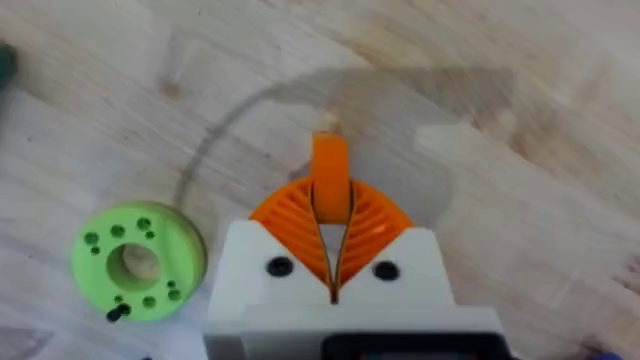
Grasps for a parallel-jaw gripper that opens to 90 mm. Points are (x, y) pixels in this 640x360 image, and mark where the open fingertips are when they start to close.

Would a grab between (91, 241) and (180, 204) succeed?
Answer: No

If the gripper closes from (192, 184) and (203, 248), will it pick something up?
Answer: No

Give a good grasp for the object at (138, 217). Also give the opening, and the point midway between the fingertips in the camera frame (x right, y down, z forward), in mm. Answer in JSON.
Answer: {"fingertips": [[88, 204], [142, 256]], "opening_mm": 53, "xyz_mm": [-154, 41, 270]}

